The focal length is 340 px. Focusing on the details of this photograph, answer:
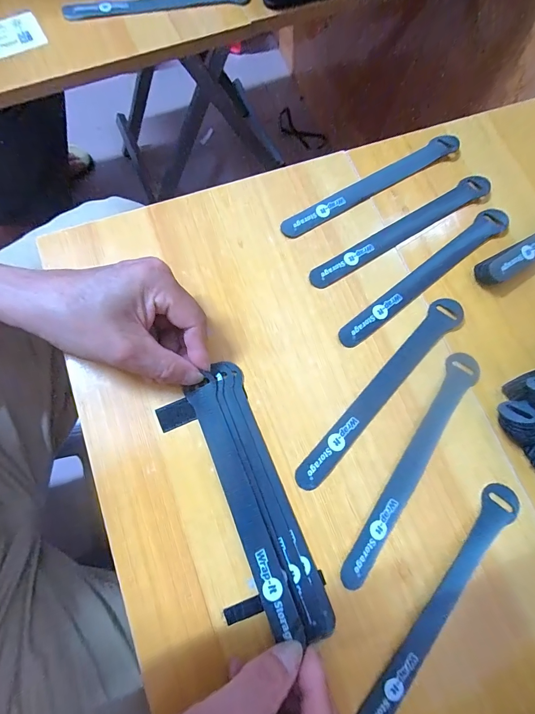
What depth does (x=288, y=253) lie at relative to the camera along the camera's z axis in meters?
0.310

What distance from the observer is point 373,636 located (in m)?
0.235

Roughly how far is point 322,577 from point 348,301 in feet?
0.696

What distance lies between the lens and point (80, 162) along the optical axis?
90.6 cm

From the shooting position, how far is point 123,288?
0.217 meters

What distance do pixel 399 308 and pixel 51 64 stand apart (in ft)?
1.362

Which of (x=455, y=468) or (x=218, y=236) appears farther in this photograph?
(x=218, y=236)

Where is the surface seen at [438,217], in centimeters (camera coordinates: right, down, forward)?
(16.2, -13.2, 32.6)

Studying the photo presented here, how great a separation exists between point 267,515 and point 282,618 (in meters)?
0.061

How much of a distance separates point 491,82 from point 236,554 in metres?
0.652

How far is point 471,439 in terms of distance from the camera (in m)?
0.273

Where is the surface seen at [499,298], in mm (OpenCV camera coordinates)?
(205, -52, 305)

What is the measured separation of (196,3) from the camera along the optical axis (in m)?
0.391

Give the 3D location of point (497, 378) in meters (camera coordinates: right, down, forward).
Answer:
(0.190, 0.018, 0.284)

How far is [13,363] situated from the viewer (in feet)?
1.106

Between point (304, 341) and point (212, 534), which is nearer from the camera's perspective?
point (212, 534)

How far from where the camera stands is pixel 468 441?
0.894 ft

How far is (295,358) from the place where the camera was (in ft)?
0.940

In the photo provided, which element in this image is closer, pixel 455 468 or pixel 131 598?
pixel 131 598

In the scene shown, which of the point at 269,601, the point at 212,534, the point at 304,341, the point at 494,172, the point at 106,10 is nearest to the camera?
the point at 269,601

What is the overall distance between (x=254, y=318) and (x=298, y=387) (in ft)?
0.230

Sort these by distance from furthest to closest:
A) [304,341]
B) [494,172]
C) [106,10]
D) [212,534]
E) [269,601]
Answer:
[106,10] → [494,172] → [304,341] → [212,534] → [269,601]

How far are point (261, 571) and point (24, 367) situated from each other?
295 mm
